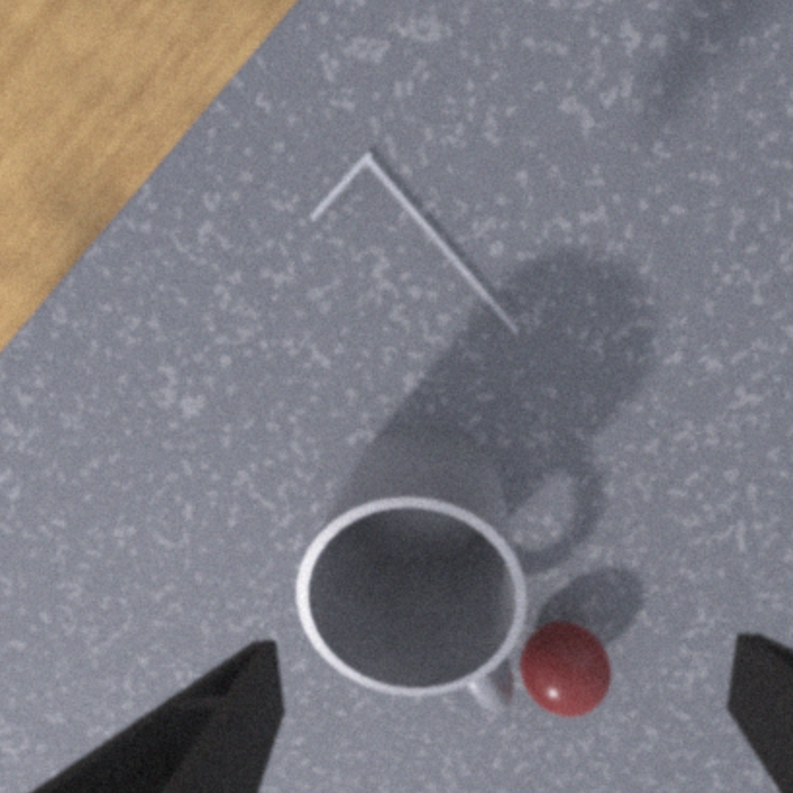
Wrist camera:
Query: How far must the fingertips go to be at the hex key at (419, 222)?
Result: 16.4 cm
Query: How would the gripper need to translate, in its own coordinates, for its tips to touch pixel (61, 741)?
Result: 22.0 cm to the left, 16.7 cm down, 15.3 cm forward
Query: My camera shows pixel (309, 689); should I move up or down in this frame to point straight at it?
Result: Down
